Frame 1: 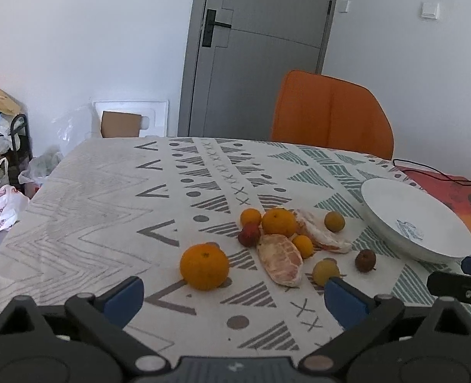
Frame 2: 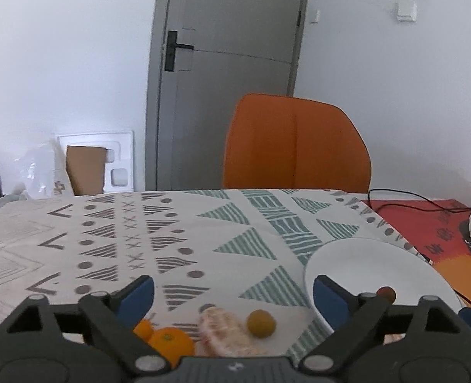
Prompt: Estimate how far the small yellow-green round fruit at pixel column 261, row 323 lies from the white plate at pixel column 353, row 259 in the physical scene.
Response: About 16.5 centimeters.

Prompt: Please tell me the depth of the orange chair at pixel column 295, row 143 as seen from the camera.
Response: About 83.6 centimeters.

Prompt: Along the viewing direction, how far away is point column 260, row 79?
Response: About 165.8 centimeters.

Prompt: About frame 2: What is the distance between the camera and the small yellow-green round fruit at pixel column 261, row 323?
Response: About 24.5 centimeters.

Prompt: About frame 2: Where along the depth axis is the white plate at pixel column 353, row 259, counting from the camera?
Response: About 34.2 centimeters.

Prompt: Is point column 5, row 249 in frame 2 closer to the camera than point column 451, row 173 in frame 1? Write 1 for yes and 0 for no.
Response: 1

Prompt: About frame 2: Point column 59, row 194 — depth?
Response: About 132.3 centimeters.

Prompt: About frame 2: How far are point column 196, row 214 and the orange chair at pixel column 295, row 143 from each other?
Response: About 49.9 centimeters.

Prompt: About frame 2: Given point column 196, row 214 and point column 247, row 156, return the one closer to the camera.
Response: Point column 196, row 214.

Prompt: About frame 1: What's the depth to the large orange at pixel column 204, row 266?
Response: About 23.4 centimeters.

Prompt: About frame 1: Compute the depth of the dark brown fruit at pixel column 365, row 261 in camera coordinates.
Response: About 29.0 centimeters.

